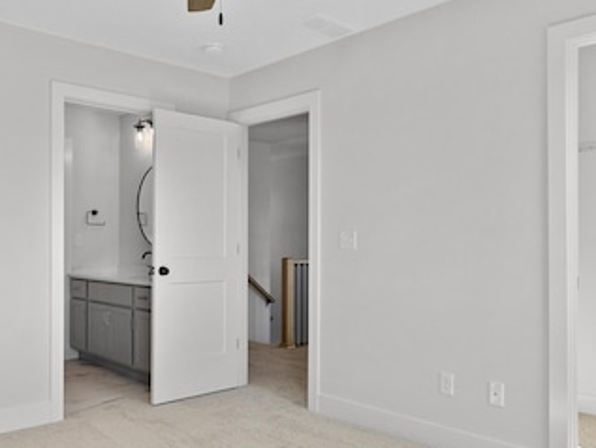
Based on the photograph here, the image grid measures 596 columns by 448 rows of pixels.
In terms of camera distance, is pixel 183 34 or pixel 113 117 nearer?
pixel 183 34

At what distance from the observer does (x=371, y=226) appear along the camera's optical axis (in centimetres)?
369

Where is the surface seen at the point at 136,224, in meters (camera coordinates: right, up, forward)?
(-1.66, -0.01, 5.69)

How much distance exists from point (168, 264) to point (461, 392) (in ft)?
6.86

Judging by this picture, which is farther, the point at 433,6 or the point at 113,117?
the point at 113,117

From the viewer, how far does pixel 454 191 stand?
10.9 ft

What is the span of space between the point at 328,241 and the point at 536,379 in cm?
152

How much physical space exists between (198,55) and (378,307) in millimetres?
2178

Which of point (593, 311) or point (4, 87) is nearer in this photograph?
point (4, 87)

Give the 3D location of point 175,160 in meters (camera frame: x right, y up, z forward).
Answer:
(-0.90, 0.46, 4.10)

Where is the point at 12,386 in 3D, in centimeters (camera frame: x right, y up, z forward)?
(-177, -101, 334)

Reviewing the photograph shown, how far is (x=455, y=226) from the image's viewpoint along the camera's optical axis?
330cm

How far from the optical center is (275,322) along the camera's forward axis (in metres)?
6.52

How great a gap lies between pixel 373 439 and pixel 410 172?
1591 mm

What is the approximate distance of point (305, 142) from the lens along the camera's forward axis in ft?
22.1

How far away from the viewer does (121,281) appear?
15.0 feet

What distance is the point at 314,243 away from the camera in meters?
3.98

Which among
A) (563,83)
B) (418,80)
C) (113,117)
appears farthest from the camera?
(113,117)

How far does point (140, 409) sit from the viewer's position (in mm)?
3816

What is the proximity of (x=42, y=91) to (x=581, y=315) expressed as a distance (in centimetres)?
387

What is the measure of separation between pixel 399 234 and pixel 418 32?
1187 mm

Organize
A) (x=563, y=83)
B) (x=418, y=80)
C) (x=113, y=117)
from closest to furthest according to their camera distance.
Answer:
1. (x=563, y=83)
2. (x=418, y=80)
3. (x=113, y=117)

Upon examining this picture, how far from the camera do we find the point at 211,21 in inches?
138
